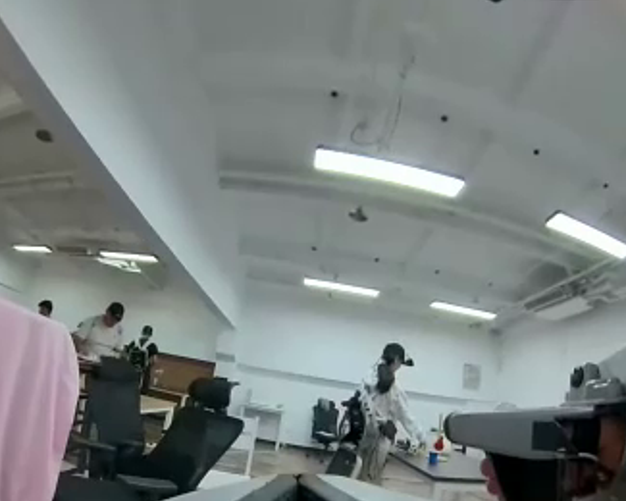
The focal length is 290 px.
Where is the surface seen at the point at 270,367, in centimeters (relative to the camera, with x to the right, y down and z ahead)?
(-87.4, 238.7, 561.1)

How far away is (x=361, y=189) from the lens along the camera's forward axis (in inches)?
156.24

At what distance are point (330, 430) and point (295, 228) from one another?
4.024m

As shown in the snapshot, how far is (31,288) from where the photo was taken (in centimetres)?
534.3

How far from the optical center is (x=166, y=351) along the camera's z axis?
17.781 ft

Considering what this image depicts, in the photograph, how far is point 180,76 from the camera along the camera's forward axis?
2.513 metres

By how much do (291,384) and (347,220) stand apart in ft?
11.371

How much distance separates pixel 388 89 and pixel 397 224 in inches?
86.66

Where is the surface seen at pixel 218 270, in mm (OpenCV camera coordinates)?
(-1438, 273, 4331)

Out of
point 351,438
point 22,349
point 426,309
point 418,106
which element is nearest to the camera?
point 22,349

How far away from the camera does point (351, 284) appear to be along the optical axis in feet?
17.788

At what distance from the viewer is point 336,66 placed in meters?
2.662

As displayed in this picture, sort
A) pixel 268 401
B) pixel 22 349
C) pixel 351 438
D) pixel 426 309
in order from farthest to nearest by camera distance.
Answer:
pixel 426 309 > pixel 268 401 > pixel 351 438 > pixel 22 349

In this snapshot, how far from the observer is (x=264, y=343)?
580.8cm

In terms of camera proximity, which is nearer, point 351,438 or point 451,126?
point 351,438

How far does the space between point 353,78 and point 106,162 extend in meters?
2.247

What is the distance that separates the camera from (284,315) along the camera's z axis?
612.1cm

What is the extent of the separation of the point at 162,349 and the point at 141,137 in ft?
15.877

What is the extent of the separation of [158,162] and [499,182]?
381.2 cm

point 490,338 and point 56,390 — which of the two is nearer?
point 56,390

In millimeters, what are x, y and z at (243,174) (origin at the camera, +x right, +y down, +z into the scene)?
(-902, -1035, 3900)

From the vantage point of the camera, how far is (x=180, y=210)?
2893 mm

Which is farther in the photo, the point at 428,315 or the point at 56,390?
the point at 428,315
